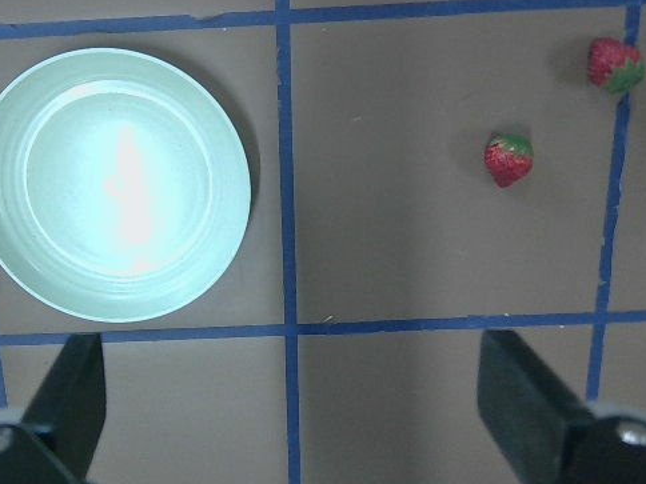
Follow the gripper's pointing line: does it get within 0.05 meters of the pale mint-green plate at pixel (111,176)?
No.

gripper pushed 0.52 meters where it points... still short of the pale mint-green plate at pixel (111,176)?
No.

